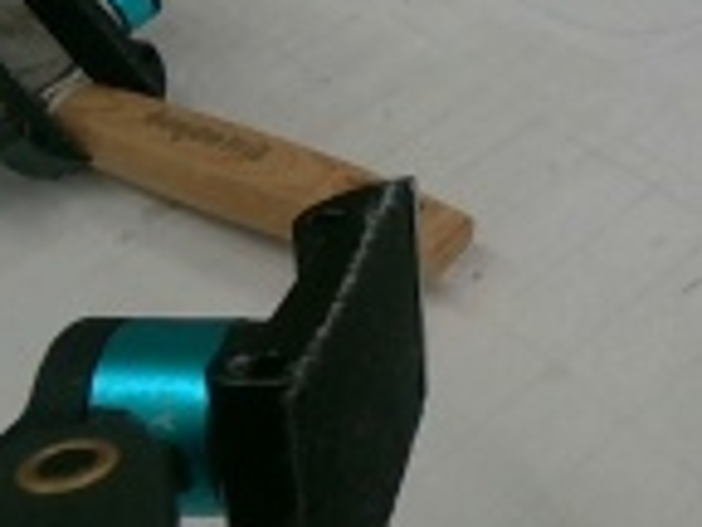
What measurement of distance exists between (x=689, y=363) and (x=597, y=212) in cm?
4.6

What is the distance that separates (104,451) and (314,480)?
0.01 metres

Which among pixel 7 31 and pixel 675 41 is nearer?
pixel 675 41

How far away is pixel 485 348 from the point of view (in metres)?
0.20

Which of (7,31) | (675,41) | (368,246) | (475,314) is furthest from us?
(7,31)

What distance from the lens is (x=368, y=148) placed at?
0.26 m

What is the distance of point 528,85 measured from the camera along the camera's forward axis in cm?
26.0

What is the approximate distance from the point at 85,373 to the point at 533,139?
0.18 metres

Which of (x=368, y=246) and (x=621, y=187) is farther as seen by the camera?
(x=621, y=187)

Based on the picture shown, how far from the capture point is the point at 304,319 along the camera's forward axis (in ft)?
0.26

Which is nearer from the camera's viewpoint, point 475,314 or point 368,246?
point 368,246

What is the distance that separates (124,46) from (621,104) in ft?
0.41

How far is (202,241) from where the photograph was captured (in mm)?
252

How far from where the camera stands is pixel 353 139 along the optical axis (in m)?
0.26

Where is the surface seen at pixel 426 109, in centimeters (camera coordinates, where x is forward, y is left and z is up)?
(26.4, -1.9, 3.8)

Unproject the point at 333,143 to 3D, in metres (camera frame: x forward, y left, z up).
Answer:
(0.264, 0.003, 0.029)

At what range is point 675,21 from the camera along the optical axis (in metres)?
0.26

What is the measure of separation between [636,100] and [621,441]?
0.10m

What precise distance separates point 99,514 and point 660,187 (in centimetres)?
17.8

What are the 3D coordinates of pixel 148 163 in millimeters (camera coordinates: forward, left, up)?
(252, 44, 23)

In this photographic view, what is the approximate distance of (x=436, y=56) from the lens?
281 mm

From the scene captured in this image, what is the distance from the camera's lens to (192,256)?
249 millimetres

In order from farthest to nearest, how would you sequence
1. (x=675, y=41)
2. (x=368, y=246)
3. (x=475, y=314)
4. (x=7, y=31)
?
(x=7, y=31)
(x=675, y=41)
(x=475, y=314)
(x=368, y=246)
